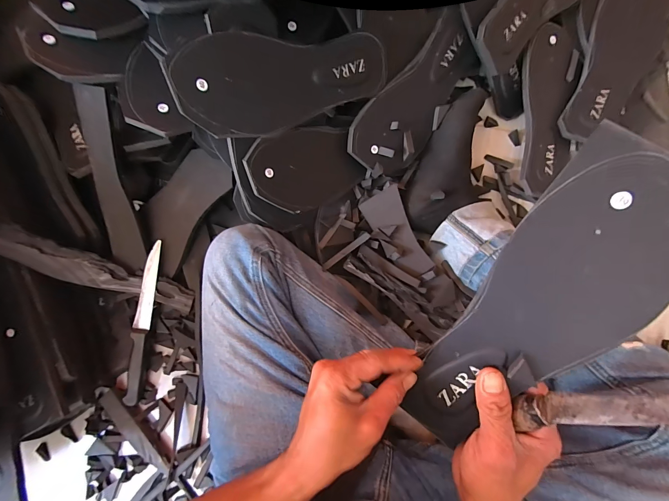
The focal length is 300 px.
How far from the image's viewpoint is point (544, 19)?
435 millimetres

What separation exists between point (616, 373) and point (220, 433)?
0.44 m

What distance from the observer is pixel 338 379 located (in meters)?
0.23

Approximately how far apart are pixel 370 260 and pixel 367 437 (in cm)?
24.2

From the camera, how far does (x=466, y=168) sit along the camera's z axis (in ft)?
1.44

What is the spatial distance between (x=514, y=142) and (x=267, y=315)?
459 mm

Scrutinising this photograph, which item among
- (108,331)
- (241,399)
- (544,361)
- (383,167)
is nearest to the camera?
(544,361)

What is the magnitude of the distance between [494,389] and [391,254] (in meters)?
0.23

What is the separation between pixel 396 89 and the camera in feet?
1.36

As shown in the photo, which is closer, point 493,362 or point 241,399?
point 493,362

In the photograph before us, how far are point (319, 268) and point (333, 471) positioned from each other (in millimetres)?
253

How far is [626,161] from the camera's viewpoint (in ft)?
0.62

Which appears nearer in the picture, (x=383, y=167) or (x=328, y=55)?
(x=328, y=55)

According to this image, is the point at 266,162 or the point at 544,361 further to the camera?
the point at 266,162

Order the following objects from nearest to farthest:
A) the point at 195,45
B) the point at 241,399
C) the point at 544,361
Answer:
the point at 544,361 < the point at 195,45 < the point at 241,399

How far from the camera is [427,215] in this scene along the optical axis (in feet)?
1.42

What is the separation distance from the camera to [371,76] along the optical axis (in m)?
0.40

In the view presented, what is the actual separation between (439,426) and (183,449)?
0.41 m

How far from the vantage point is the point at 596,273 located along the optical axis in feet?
0.67

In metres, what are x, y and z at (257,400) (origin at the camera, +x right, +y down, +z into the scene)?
(-0.089, 0.173, 0.348)

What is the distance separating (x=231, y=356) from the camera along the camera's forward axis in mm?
353

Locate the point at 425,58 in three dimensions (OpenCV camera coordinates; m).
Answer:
(0.126, -0.266, 0.416)

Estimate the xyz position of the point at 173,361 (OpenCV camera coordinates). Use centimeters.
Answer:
(-25.5, 17.6, 47.9)
